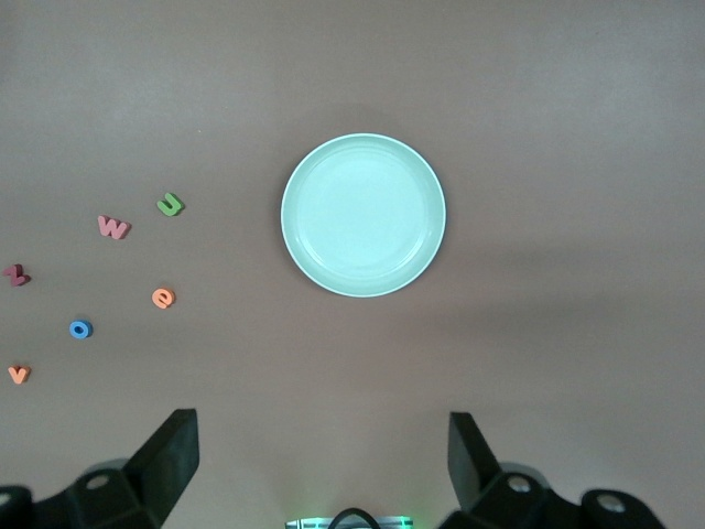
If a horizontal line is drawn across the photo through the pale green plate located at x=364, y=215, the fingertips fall below it.
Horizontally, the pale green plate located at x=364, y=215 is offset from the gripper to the right.
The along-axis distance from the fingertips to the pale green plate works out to 382 millimeters.
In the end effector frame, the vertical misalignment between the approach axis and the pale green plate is 80 millimeters up.
